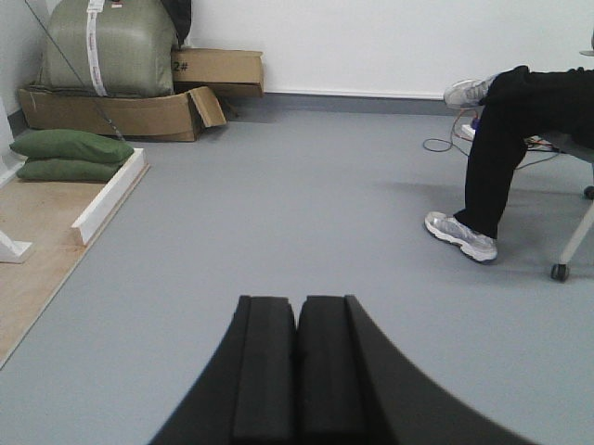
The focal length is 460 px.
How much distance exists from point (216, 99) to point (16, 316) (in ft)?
5.30

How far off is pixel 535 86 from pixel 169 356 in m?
1.34

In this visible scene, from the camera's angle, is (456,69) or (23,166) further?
(456,69)

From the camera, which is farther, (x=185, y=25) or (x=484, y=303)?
(x=185, y=25)

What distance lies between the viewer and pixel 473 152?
165.7 cm

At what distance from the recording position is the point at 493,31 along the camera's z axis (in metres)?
2.60

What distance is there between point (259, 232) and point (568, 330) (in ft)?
3.48

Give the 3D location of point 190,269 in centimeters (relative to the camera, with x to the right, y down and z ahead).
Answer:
(-35.8, 20.9, 156.6)

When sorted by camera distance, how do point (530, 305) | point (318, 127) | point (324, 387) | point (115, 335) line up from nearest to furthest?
1. point (324, 387)
2. point (115, 335)
3. point (530, 305)
4. point (318, 127)

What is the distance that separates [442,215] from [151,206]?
1165mm

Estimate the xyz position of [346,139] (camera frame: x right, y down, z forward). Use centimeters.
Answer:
(27.9, -38.0, 255.2)

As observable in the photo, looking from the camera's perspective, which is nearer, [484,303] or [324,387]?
[324,387]

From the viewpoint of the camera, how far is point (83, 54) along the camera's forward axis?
2.24m

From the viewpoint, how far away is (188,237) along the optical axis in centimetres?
172.3

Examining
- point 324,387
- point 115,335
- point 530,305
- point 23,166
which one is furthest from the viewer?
point 23,166

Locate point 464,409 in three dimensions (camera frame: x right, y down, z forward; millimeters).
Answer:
(31, 37, 86)

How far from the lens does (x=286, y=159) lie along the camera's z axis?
231.7cm

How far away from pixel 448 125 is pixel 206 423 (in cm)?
287.7

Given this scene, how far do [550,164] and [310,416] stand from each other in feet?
8.53

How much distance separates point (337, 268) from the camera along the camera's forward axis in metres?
1.59

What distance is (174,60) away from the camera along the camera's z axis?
256.4 centimetres

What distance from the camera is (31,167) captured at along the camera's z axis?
2.02 metres

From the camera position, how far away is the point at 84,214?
167.0cm
